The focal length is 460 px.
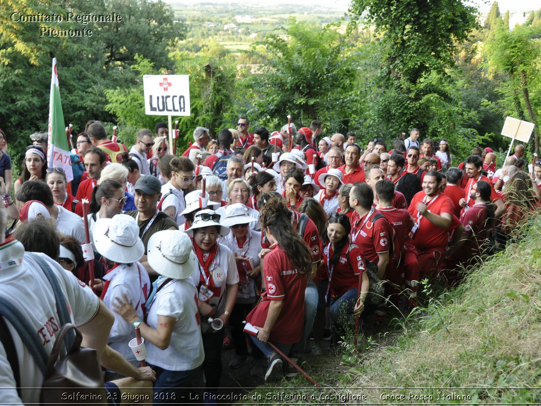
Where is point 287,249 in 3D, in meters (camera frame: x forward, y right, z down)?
(4.16, 0.15, 0.42)

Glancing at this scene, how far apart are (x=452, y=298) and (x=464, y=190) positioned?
3.55 meters

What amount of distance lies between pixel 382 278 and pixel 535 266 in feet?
5.12

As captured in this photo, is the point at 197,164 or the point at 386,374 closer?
the point at 386,374

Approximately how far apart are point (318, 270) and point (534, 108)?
18.9 meters

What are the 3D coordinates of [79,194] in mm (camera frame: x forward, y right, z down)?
(5973, -2471, -109)

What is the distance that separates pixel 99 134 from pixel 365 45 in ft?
42.5

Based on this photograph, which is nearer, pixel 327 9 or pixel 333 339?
pixel 333 339

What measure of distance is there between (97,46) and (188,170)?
18622 mm

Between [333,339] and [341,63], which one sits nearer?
[333,339]

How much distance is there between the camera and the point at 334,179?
6.48 meters

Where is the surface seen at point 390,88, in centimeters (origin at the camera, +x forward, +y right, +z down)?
(1740, 448, -431)

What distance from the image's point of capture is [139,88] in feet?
57.2

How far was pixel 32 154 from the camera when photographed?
6221 millimetres

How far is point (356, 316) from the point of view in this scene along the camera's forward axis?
4.88 metres

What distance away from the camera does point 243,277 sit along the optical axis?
5.06m

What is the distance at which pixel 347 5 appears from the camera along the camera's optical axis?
1671 cm

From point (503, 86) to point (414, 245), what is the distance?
19462mm

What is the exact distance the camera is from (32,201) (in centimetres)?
438

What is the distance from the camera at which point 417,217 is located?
20.1 ft

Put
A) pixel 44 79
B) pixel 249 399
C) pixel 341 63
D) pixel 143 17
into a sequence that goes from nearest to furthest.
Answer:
pixel 249 399
pixel 341 63
pixel 44 79
pixel 143 17

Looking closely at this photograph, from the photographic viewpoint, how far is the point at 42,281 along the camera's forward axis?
1.98 m

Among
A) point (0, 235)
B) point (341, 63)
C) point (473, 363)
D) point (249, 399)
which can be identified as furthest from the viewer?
point (341, 63)
